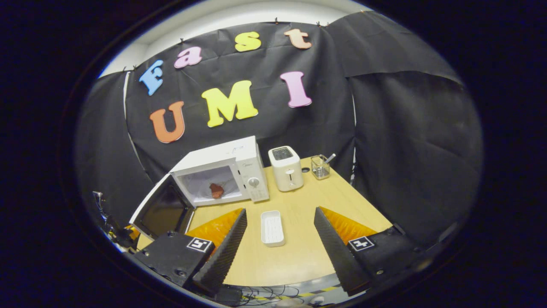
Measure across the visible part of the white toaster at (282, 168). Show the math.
Real size: about 12.2 cm
Edge pixels: (273, 171), (300, 164)
Size in pixels = sqrt((300 - 273)^2 + (171 - 164)^2) = 28 px
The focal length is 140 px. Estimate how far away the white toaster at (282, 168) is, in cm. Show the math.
Distance = focal length * real size / size in pixels = 140 * 12.2 / 28 = 61.0 cm
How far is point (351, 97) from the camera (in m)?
0.832
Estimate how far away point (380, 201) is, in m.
0.798
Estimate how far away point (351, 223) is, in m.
0.092
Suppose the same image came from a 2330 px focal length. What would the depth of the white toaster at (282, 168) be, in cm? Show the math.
Distance = focal length * real size / size in pixels = 2330 * 12.2 / 28 = 1015.2 cm
